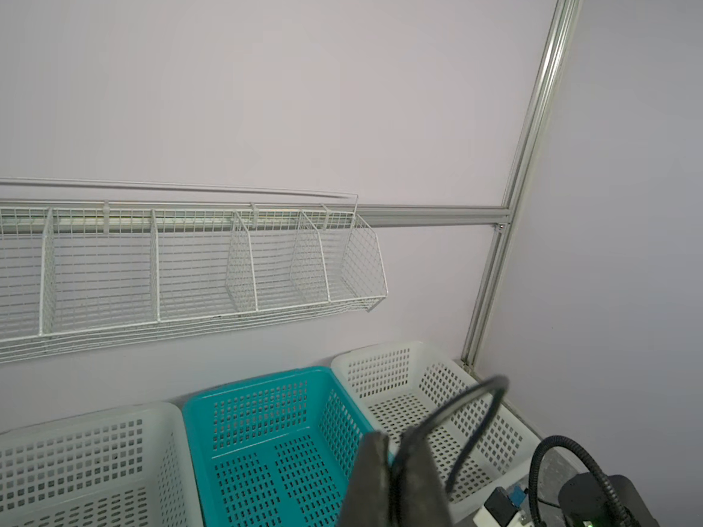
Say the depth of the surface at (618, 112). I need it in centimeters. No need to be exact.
Maybe 74 cm.
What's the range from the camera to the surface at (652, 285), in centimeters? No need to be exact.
72 cm or so.
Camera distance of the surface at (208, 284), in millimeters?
I'd estimate 687 mm.
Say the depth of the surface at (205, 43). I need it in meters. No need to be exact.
About 0.55 m from the camera.
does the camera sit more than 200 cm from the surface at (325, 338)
no
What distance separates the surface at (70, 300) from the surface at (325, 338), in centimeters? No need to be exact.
~44 cm
